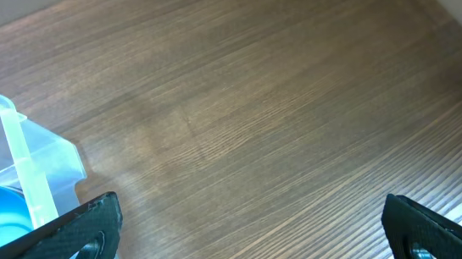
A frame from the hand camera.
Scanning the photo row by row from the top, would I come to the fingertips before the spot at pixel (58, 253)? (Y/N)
Y
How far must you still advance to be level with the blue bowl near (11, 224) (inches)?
6.3 in
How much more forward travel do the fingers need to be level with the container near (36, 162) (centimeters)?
15.0 cm
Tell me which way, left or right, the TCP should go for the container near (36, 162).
left
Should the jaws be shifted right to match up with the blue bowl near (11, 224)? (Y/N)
N
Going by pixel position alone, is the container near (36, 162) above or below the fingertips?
above
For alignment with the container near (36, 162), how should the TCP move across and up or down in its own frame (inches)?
left: 8.8 in / down: 3.7 in
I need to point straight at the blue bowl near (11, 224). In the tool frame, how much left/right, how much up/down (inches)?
left: 11.5 in / down: 7.5 in
